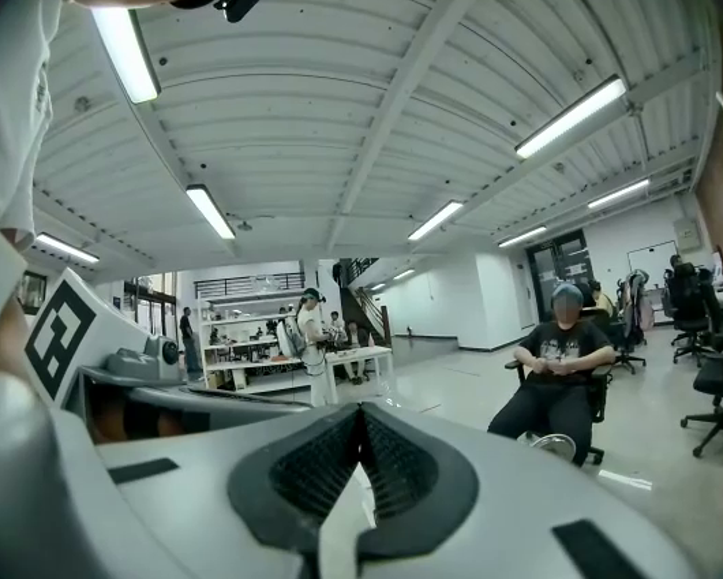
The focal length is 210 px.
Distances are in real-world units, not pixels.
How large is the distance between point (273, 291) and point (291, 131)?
264.3 cm

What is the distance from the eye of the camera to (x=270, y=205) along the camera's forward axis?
266.9cm

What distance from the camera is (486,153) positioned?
2011 mm

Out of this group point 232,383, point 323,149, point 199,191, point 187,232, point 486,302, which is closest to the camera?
point 199,191

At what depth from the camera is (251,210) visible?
2695 mm

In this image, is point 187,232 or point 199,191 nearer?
point 199,191

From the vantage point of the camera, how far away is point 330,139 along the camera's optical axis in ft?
5.827

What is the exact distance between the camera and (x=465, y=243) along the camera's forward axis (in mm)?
4642

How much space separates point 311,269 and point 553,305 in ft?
12.997

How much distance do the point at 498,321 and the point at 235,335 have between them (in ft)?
18.827

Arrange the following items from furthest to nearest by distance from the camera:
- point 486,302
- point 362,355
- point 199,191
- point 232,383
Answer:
point 486,302 → point 232,383 → point 362,355 → point 199,191

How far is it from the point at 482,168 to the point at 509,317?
380.4 cm

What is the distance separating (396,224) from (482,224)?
1991mm

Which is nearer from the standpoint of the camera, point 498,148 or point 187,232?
point 498,148

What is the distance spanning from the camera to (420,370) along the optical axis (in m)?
3.824

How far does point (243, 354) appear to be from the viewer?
3.594 meters

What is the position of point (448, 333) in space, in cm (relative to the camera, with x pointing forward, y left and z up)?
(542.8, -243.4, -122.6)

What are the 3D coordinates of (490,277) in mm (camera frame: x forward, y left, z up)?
(4475, -3087, 314)

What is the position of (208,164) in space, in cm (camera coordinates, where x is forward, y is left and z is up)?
(167.7, 157.3, 131.5)

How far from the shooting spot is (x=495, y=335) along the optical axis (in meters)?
4.270

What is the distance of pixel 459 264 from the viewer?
4906 millimetres

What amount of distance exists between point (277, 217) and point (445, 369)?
3.938 m

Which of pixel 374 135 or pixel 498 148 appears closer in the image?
pixel 374 135
